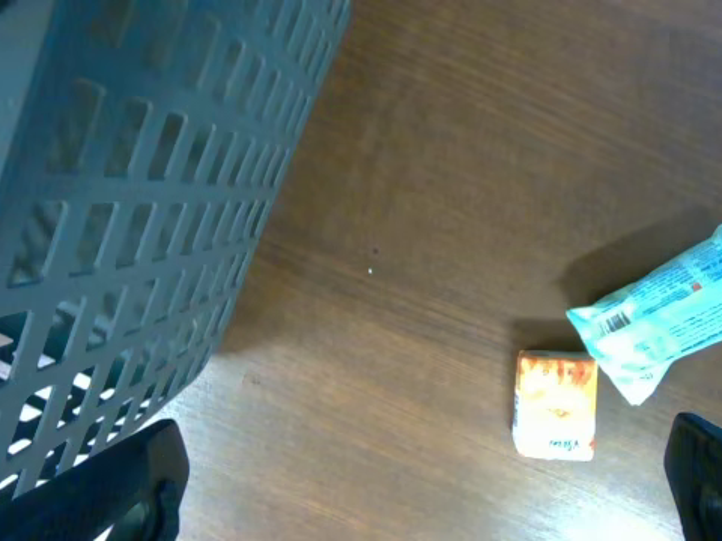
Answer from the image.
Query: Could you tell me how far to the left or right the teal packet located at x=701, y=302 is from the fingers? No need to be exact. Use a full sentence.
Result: Lining my fingers up with the teal packet located at x=701, y=302 takes a sideways move of 18 cm right.
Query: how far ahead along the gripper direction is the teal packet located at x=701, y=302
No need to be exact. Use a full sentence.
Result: For the fingertips to be even with the teal packet located at x=701, y=302, the arm must advance 20 cm.
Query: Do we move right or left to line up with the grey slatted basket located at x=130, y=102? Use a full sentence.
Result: For alignment with the grey slatted basket located at x=130, y=102, the direction of travel is left.
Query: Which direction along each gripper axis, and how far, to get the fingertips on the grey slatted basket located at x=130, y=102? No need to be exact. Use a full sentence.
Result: The TCP reaches the grey slatted basket located at x=130, y=102 after a tool-frame translation of 9 cm left, 5 cm up and 9 cm forward.
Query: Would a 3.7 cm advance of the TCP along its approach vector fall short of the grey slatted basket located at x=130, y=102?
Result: Yes.
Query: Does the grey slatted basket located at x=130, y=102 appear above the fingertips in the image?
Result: Yes.
